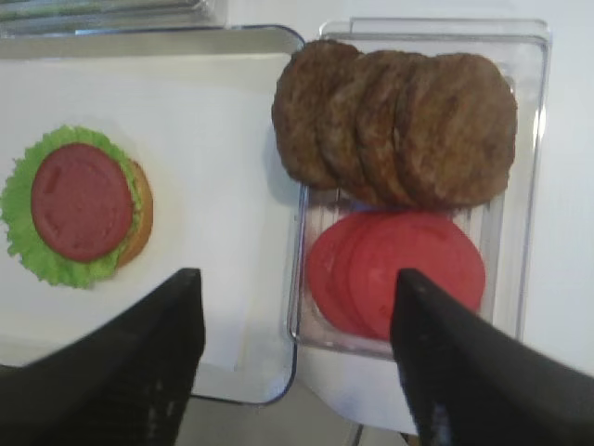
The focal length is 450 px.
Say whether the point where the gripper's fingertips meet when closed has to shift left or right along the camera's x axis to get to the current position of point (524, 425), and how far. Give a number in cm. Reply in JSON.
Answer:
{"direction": "right", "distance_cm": 2.8}

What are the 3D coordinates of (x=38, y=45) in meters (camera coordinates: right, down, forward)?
(-0.210, -0.131, 0.368)

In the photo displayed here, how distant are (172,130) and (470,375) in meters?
0.32

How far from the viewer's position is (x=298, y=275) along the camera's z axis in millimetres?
306

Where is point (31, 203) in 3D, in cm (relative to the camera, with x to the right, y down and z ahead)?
(-20.1, -0.4, 34.2)

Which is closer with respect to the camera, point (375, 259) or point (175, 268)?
point (375, 259)

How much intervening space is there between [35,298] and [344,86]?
30.1 cm

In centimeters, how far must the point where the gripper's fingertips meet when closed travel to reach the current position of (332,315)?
17.2

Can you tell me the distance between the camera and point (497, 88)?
27.1 cm

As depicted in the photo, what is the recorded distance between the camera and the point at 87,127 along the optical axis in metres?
0.37

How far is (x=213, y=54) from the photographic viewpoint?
0.35 metres

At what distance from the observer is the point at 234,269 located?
337 mm

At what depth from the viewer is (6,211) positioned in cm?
35.7

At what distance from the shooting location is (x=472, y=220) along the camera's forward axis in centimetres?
30.0

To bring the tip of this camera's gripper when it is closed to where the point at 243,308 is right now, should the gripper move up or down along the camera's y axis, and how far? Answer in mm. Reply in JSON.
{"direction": "down", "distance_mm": 48}

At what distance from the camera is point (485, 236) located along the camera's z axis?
299mm

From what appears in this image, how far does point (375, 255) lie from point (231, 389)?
0.14m

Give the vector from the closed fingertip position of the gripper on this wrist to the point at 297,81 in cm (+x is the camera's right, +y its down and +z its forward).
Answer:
(-0.1, -9.6, 12.9)

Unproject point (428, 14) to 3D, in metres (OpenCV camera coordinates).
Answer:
(0.088, -0.133, 0.312)

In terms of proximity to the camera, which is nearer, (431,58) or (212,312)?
(431,58)

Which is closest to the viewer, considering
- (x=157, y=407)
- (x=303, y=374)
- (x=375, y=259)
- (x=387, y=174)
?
(x=157, y=407)

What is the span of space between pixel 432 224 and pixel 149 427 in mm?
231

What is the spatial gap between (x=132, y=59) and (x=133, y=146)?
6.9cm

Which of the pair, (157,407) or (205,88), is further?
(205,88)

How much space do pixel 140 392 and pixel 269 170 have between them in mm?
261

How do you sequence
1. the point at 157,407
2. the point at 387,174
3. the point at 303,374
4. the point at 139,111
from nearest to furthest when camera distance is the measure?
the point at 157,407 → the point at 387,174 → the point at 303,374 → the point at 139,111

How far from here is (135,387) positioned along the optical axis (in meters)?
0.08
